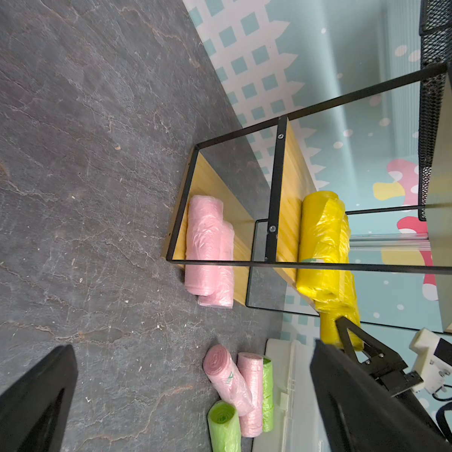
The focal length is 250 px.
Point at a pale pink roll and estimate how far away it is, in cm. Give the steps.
Pixel: (220, 369)
Edge pixels: (210, 349), (245, 414)
Apparent span = √((245 − 210)² + (414 − 349)²) = 74 px
Actual span ≈ 13.7 cm
Distance = focal length × actual span ÷ apparent span = 250 × 13.7 ÷ 74 = 46.3 cm
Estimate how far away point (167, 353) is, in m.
0.378
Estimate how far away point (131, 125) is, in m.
0.353
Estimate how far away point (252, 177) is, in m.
0.684
